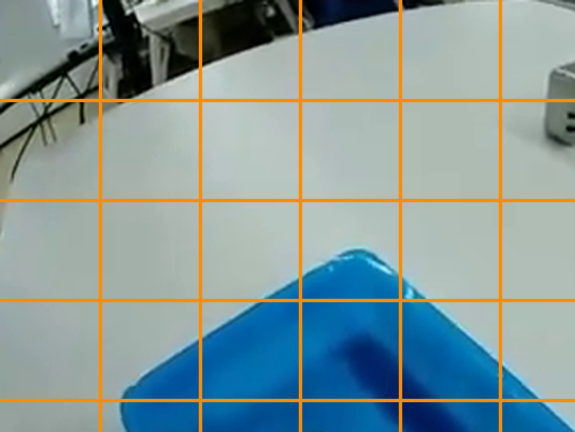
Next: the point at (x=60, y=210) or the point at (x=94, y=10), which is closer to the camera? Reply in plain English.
The point at (x=60, y=210).
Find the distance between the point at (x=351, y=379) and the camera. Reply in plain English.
That's 0.181 meters.
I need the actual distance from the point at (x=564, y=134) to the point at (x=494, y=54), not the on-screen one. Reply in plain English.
Straight line: 0.259 meters.
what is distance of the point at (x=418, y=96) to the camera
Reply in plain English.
0.409 meters, roughly.
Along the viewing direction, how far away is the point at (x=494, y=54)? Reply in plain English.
Approximately 0.494 meters.
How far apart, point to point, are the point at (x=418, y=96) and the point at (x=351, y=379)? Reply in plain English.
roughly 0.321 meters
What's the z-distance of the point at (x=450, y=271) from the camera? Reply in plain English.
About 0.222 meters.
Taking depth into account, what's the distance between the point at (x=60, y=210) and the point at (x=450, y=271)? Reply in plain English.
Straight line: 0.379 meters.
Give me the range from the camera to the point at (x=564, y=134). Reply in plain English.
About 0.290 meters.
